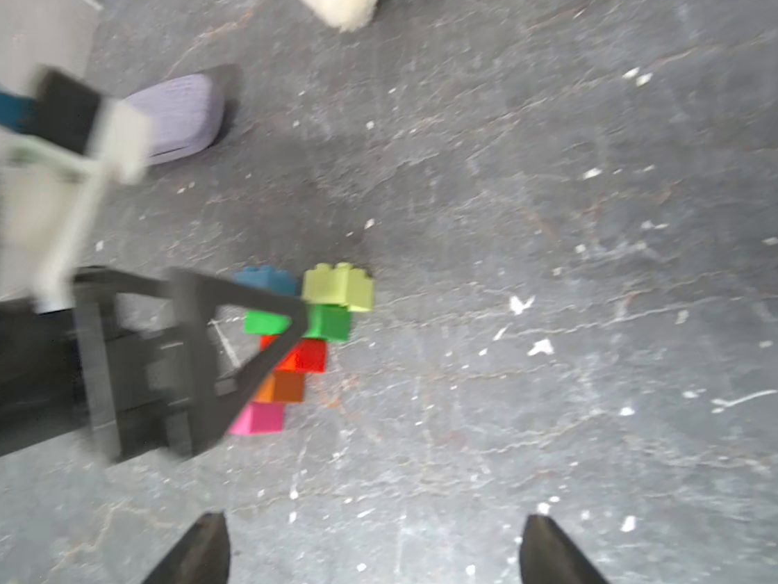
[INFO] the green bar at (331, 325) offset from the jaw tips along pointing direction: 18.0 cm
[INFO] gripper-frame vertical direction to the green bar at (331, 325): down
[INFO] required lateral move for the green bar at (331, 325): left
